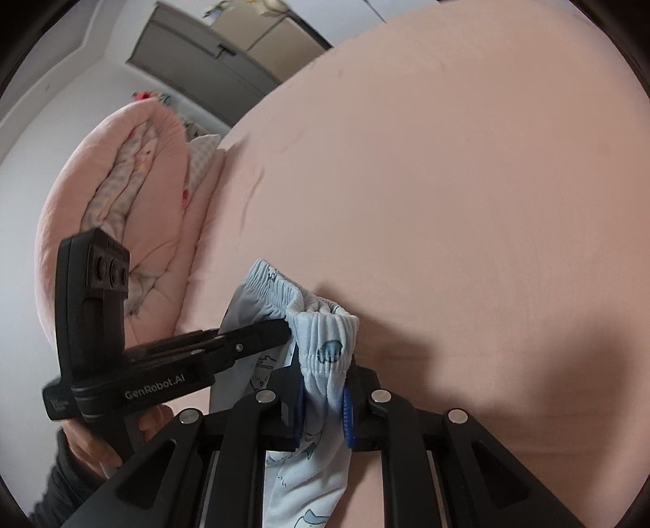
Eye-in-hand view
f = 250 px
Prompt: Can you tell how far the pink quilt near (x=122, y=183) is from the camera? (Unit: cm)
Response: Around 39.2 cm.

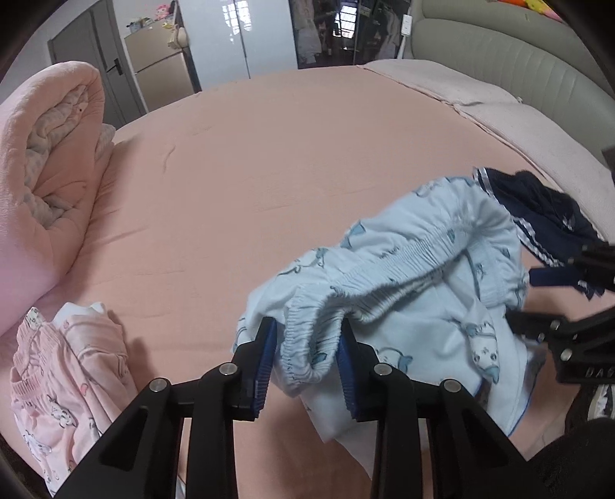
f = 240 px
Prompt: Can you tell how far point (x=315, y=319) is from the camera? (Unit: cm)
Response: Around 9.9 cm.

